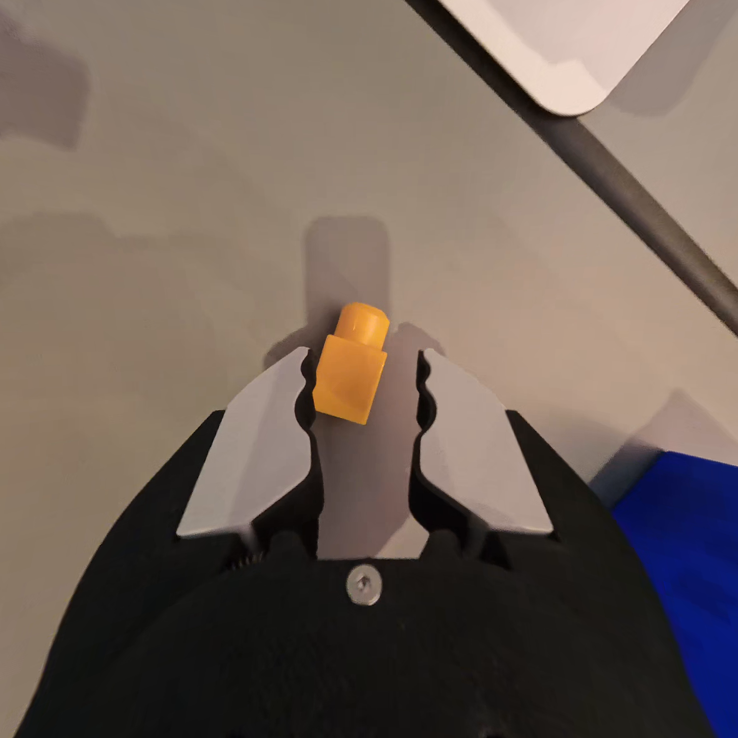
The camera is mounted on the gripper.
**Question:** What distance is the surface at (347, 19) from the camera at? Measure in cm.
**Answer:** Around 17.0cm

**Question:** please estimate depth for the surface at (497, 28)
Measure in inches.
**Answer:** Around 6.8in

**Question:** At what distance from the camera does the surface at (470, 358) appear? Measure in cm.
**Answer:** Around 18.9cm

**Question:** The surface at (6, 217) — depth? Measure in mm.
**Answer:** Around 166mm

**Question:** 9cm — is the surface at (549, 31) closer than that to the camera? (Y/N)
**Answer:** N

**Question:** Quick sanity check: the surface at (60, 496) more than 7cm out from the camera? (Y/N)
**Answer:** Y

